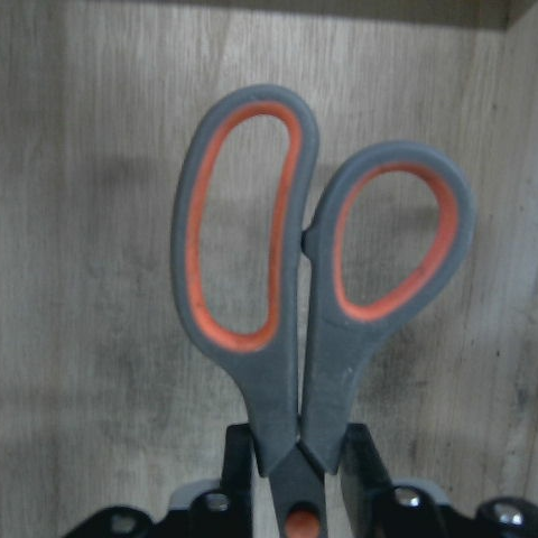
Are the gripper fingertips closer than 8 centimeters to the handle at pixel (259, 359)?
yes
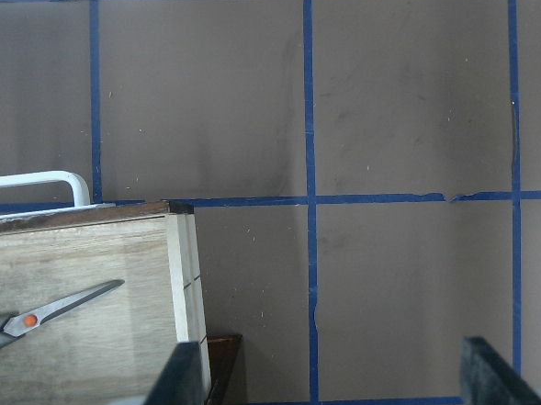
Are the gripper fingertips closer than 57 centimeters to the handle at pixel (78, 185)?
yes
